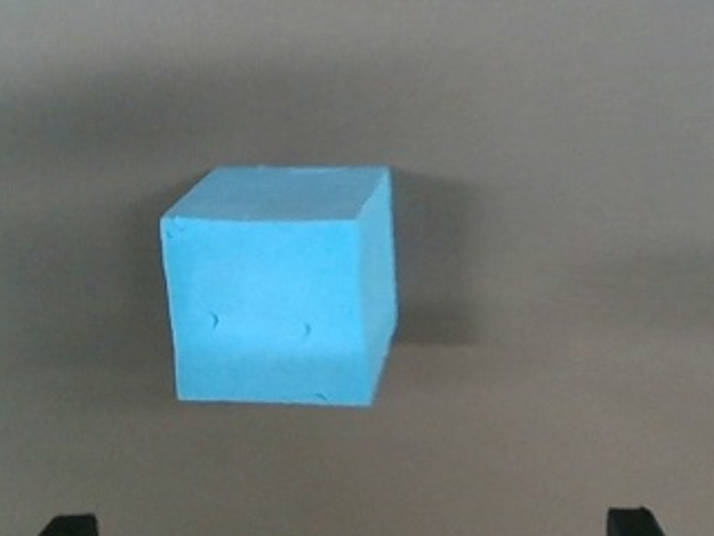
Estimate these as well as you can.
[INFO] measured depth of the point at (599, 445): 12.3 in
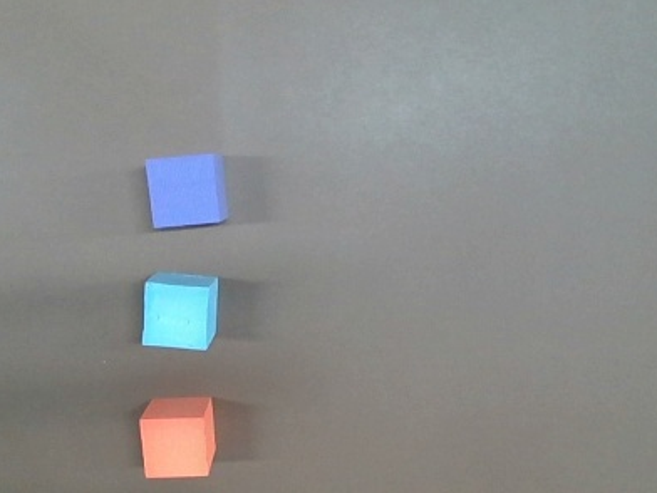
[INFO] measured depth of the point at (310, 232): 25.0 in
